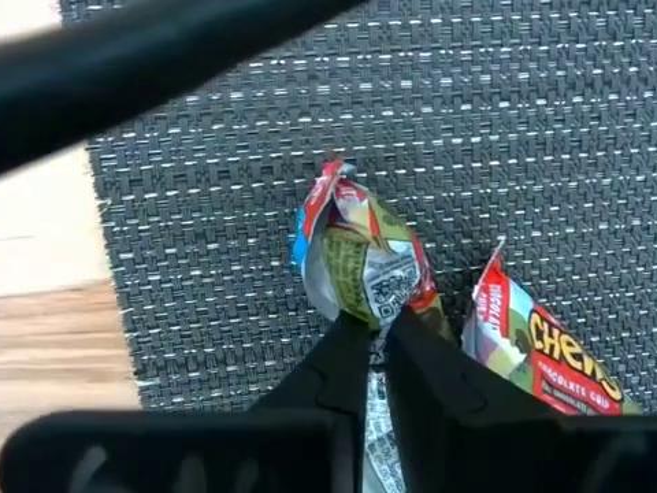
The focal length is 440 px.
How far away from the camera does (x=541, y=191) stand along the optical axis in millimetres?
125

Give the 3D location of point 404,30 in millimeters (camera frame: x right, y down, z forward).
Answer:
(19, -54, 111)

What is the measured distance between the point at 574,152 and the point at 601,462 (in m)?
0.110

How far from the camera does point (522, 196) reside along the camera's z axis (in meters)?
0.125

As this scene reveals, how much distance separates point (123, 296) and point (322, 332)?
0.056 metres

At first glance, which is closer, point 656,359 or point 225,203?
point 225,203

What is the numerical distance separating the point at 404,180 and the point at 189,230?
60 millimetres

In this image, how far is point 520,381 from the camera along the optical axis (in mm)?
104

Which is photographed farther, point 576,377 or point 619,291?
point 619,291

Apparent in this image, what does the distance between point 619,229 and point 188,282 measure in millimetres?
128

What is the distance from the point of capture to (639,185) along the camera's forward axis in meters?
0.128

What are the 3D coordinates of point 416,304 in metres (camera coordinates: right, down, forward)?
(0.021, 0.014, 0.104)

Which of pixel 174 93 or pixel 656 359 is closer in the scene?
pixel 174 93

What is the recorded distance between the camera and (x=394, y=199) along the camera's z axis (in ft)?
0.402

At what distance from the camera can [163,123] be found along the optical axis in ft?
0.368

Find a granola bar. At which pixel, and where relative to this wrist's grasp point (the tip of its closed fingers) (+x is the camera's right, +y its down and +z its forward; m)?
[363,267], offset (-0.005, -0.015, -0.009)

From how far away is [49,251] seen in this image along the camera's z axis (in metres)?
0.118

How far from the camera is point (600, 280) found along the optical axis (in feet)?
0.441
